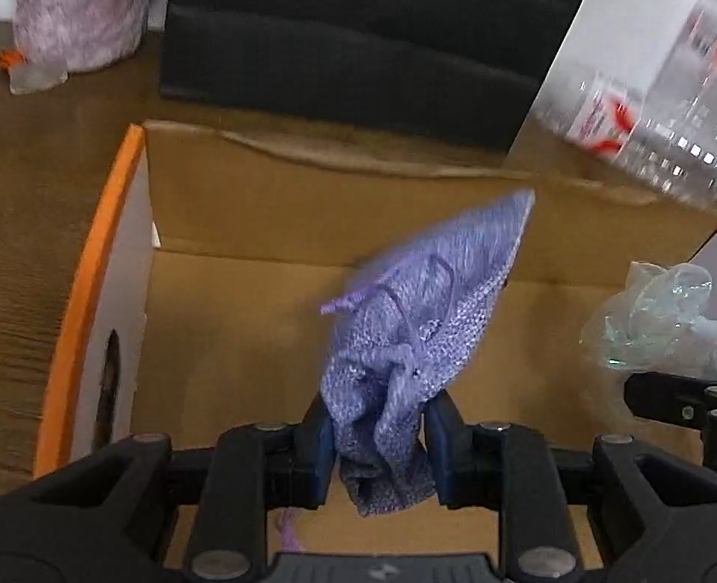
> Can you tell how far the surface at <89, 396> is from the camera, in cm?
The image puts the surface at <89, 396> at a depth of 15.1 centimetres.
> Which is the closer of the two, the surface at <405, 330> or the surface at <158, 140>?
In the comparison between the surface at <405, 330> and the surface at <158, 140>, the closer to the camera is the surface at <405, 330>.
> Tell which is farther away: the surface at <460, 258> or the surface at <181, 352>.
Comparing the surface at <181, 352> and the surface at <460, 258>, the more distant object is the surface at <181, 352>.
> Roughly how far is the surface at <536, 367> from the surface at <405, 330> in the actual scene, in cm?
The estimated distance from the surface at <405, 330> to the surface at <536, 367> is 15.0 centimetres.
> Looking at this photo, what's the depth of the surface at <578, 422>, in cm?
The surface at <578, 422> appears at a camera distance of 25.3 centimetres.
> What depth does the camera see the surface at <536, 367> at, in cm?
Seen from the camera, the surface at <536, 367> lies at a depth of 26.9 centimetres.
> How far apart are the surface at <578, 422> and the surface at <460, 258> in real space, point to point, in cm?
The straight-line distance between the surface at <578, 422> and the surface at <460, 258> is 14.3 centimetres.
